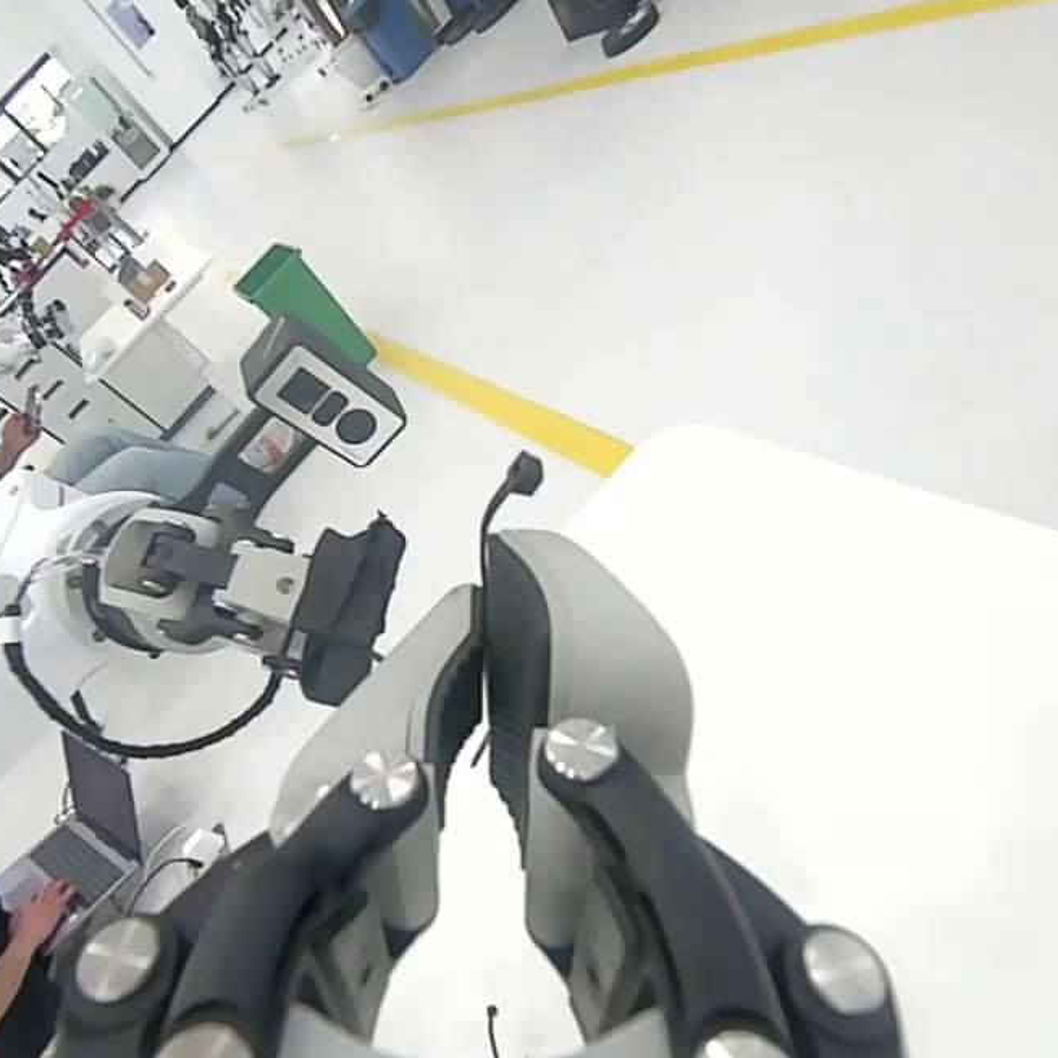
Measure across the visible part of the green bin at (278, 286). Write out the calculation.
Physical span ≈ 49.3 cm
Edges: (255, 262), (374, 352)
Span in the image = √((374 - 255)² + (352 - 262)²) = 149 px
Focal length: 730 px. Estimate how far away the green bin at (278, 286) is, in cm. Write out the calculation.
Distance = focal length × physical span / span in the image = 730 × 49.3 / 149 = 241.5 cm
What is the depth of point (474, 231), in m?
2.865
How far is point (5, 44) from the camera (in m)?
5.085
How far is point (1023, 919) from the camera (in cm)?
29.5
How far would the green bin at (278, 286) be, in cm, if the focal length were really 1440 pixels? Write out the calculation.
Distance = focal length × physical span / span in the image = 1440 × 49.3 / 149 = 476.5 cm
